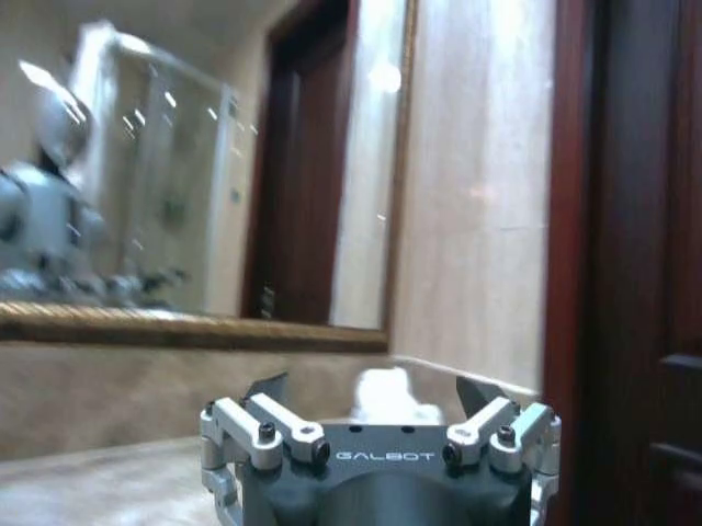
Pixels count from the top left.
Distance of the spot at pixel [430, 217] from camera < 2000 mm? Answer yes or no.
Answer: yes
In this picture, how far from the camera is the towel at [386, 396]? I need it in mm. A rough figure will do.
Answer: around 675 mm
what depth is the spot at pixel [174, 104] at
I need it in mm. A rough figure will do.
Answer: around 2071 mm
